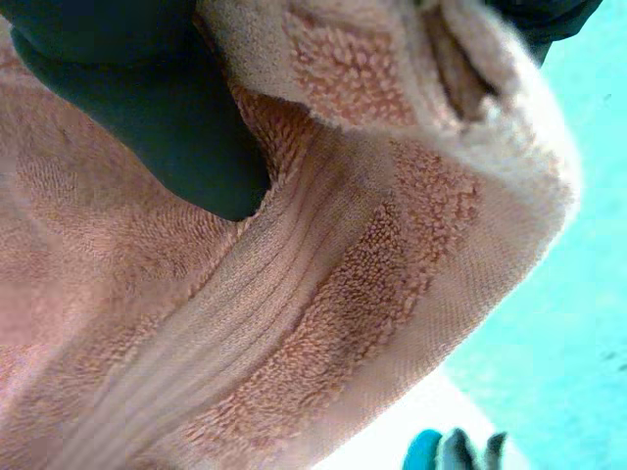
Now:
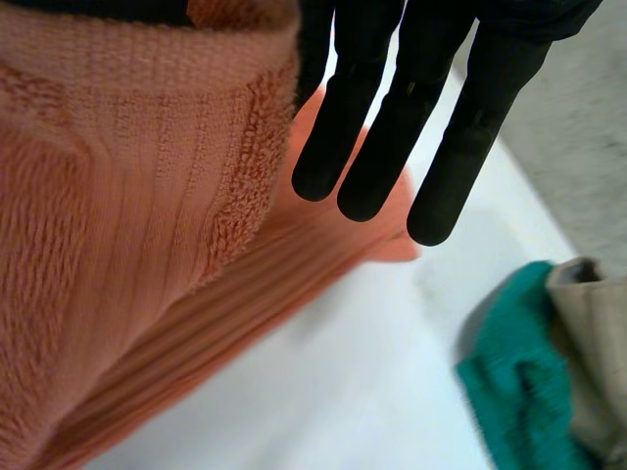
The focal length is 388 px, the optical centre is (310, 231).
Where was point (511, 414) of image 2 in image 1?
out of view
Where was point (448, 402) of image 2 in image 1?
out of view
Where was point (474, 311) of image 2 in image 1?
out of view
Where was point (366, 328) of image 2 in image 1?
out of view
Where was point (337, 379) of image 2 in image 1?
out of view
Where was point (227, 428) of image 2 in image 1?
out of view
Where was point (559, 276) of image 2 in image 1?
[443, 460]
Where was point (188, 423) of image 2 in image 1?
out of view
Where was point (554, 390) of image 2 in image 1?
out of view
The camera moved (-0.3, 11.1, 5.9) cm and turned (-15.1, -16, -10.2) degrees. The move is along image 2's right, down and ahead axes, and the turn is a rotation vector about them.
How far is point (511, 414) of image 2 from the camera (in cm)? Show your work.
Same point in image 1: out of view, so can't triangulate
Estimated depth ~ 22.7 cm
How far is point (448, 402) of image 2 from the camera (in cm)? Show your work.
Same point in image 1: out of view, so can't triangulate
Estimated depth ~ 23.4 cm
